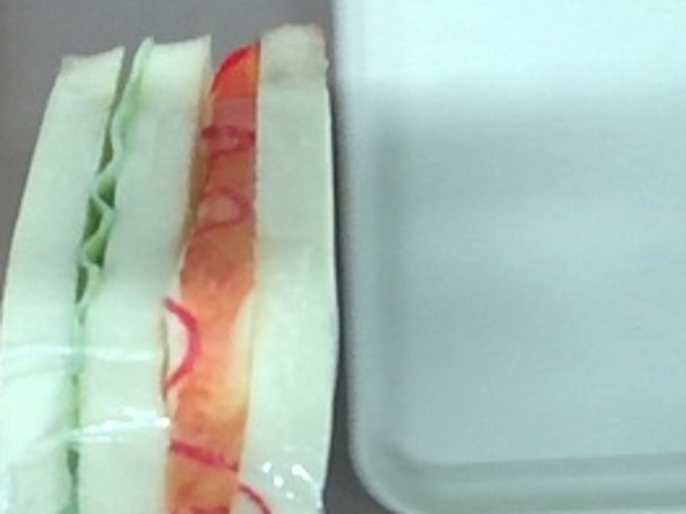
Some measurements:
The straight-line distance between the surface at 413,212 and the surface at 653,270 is 8.0 cm.
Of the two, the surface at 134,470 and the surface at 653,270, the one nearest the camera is the surface at 134,470.
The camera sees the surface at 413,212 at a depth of 33.0 cm.
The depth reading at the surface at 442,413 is 35.2 cm.
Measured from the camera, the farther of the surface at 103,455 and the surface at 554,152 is the surface at 554,152.
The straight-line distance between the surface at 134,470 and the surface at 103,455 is 0.5 cm.
